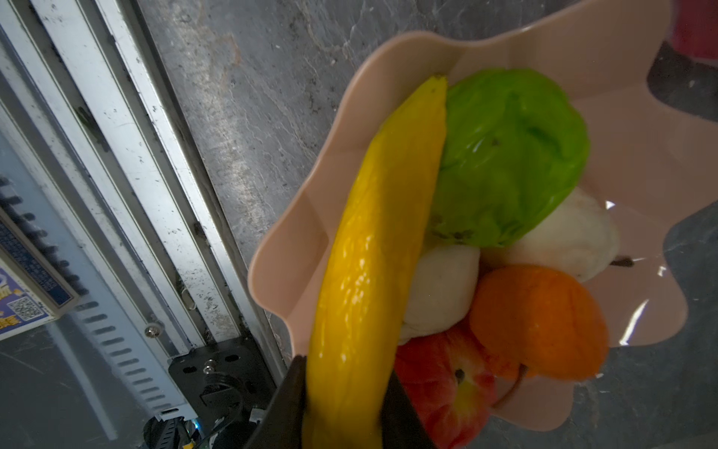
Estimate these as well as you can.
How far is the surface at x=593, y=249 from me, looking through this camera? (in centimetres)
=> Around 12.5 cm.
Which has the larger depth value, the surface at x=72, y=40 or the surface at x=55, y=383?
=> My answer is the surface at x=55, y=383.
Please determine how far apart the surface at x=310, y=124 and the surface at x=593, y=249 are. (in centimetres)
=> Just about 16.4 cm.
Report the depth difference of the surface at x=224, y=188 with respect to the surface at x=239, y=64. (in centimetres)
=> 2.4 cm behind.
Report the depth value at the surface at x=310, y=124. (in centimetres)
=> The surface at x=310, y=124 sits about 15.5 cm away.
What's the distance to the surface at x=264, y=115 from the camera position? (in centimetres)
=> Looks like 15.1 cm.
